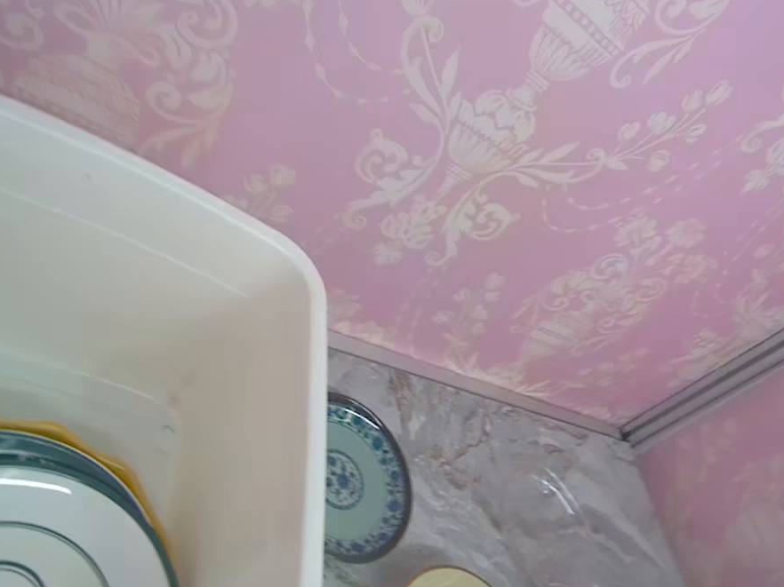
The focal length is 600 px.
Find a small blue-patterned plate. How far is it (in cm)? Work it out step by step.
Position in the image: (365, 457)
Opposite edges: (367, 561), (369, 410)
Size in the image = √((369 - 367)² + (561 - 410)²) = 151 px
Real size ≈ 13.5 cm
Depth = focal length · real size / size in the image = 600 · 13.5 / 151 = 53.6 cm
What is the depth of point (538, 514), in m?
0.712
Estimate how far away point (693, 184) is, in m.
0.616
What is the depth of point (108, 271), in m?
0.389
